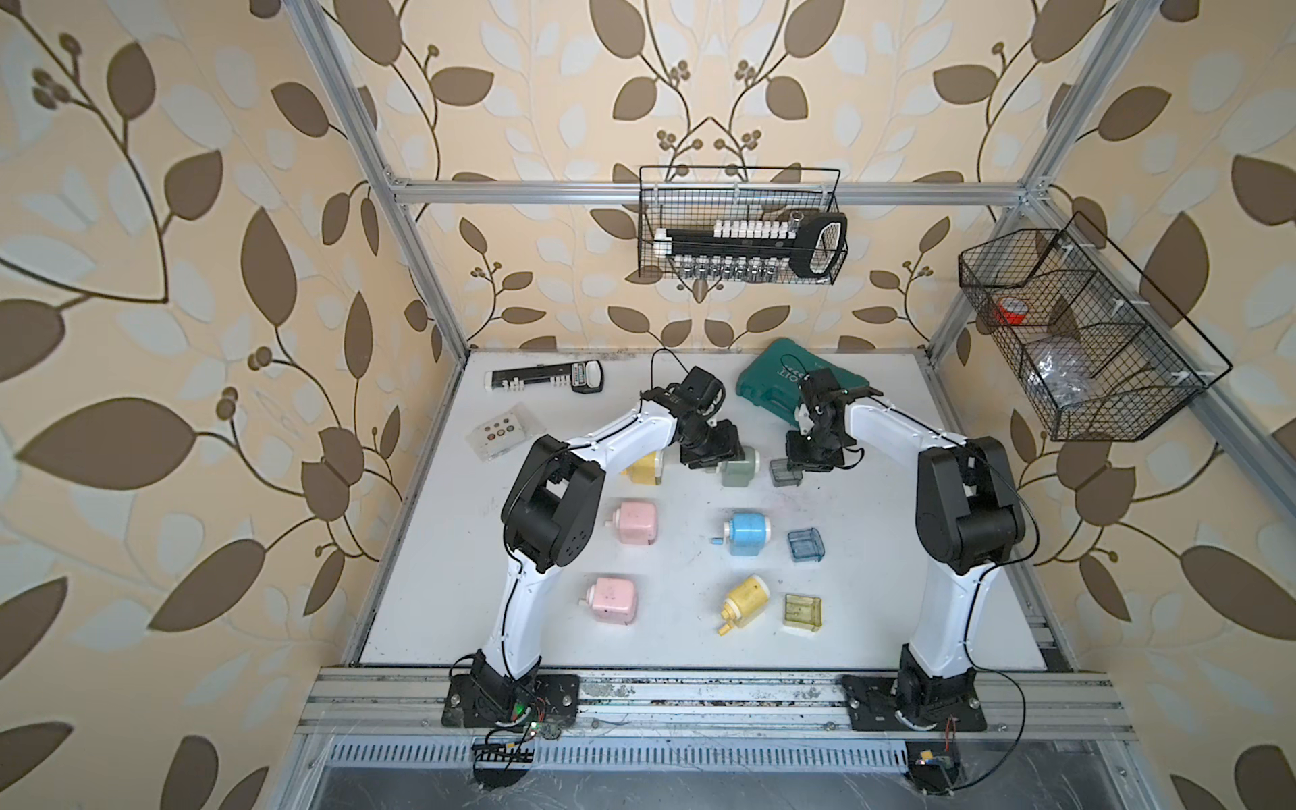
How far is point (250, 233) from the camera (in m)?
0.647
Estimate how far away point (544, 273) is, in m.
1.086
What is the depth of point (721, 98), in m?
0.822
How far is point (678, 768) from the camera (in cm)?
70.8
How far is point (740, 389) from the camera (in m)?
1.113
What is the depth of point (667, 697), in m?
0.766
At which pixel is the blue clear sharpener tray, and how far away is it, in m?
(806, 545), 0.920 m
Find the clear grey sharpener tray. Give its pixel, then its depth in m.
(781, 477), 1.000 m
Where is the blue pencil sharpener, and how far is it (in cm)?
(744, 533), 85.0 cm
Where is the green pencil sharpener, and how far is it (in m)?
(736, 474), 0.956 m
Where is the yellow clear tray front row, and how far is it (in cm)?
(800, 611), 84.5 cm
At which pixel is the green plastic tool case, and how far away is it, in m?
(783, 374), 1.113 m
